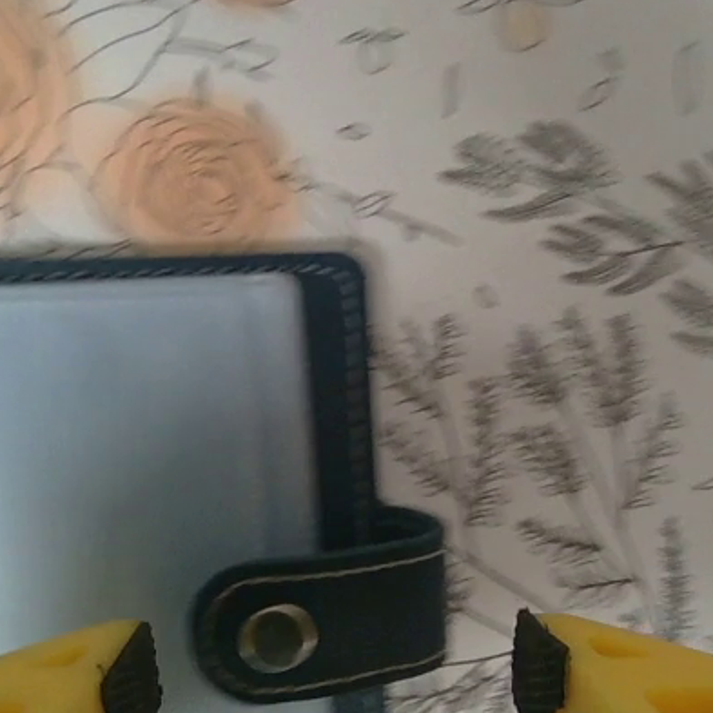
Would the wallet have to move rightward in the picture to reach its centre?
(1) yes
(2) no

1

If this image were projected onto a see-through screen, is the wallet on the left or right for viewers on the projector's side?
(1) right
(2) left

2

